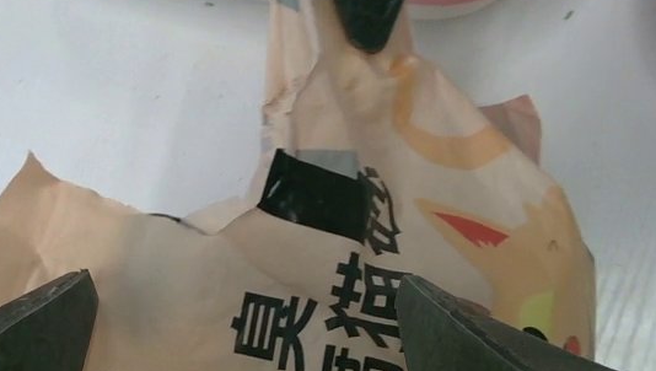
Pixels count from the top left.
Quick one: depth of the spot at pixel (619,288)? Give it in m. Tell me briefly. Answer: The depth of the spot at pixel (619,288) is 0.289 metres.
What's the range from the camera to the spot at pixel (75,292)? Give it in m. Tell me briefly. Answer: The depth of the spot at pixel (75,292) is 0.125 metres.
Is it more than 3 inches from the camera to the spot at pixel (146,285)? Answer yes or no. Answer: Yes.
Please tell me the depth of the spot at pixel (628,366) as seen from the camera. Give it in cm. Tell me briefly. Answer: Along the camera's viewing axis, the spot at pixel (628,366) is 28.3 centimetres out.
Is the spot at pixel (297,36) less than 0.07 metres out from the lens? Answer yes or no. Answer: No.
